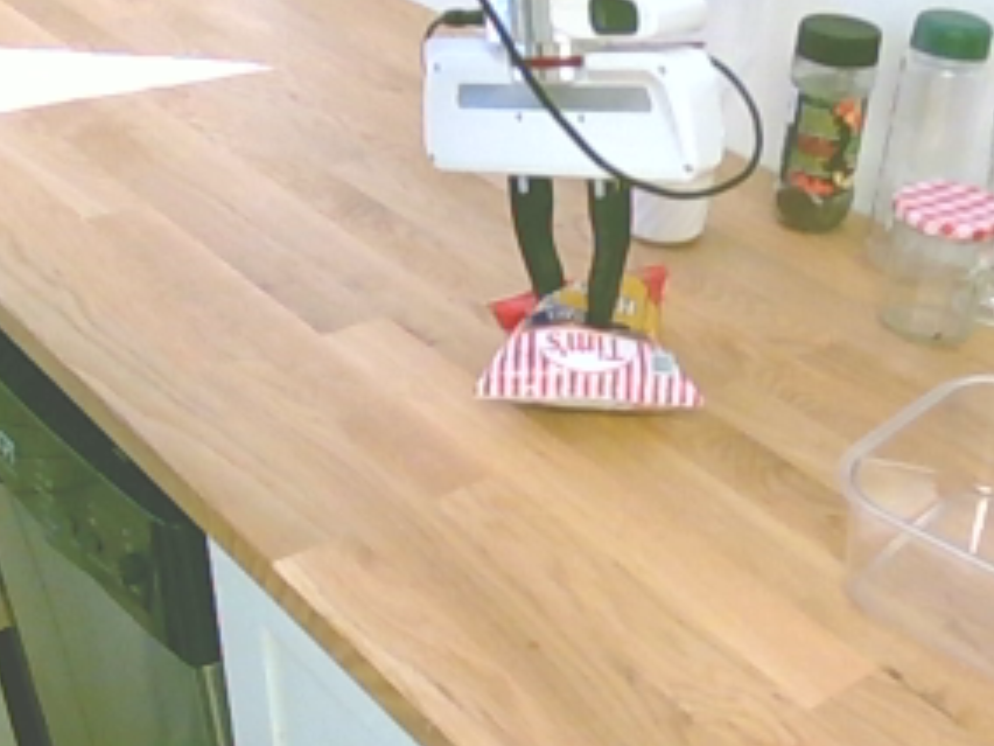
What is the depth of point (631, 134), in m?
0.80
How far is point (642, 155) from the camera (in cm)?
79.6
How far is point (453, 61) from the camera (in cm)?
83.8
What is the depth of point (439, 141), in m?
0.87
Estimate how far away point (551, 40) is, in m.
0.78
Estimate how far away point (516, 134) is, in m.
0.83
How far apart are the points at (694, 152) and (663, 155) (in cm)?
2.0
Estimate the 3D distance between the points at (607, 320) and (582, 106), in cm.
13.1
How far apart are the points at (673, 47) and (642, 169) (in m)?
0.07
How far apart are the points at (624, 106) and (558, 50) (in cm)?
5.0
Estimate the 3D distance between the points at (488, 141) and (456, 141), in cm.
2.5
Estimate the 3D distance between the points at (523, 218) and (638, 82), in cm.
12.6
